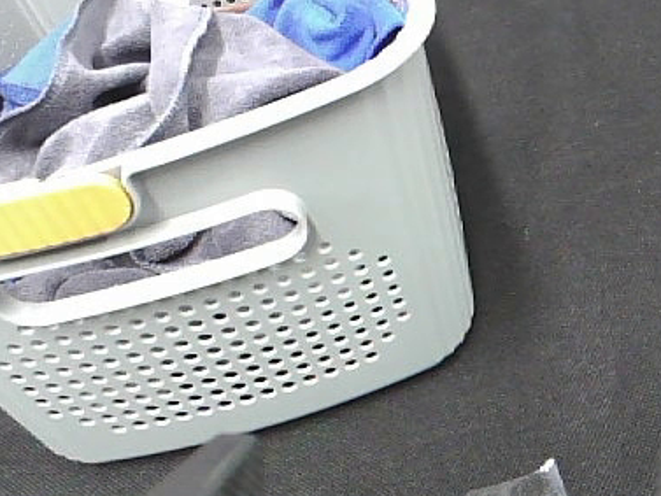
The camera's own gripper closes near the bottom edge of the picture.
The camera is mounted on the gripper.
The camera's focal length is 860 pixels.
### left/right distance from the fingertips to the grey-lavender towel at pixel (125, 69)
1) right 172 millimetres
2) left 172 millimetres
2) left 172 millimetres

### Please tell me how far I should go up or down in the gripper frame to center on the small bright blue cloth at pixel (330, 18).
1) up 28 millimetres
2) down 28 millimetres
1) up 28 millimetres

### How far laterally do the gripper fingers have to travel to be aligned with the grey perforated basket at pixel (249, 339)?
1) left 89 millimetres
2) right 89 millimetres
1) left 89 millimetres

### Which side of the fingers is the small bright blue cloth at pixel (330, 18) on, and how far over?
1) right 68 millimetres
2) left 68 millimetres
2) left 68 millimetres

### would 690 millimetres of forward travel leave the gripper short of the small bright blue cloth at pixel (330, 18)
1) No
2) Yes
1) No

